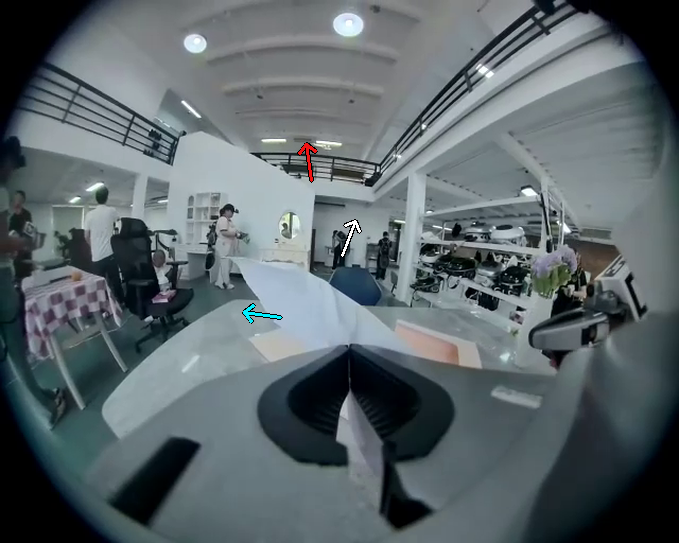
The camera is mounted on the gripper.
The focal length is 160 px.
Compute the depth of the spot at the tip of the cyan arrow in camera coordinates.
0.54 metres
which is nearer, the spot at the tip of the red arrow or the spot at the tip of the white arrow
the spot at the tip of the white arrow
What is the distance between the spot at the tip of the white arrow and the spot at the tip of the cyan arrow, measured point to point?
5.12 metres
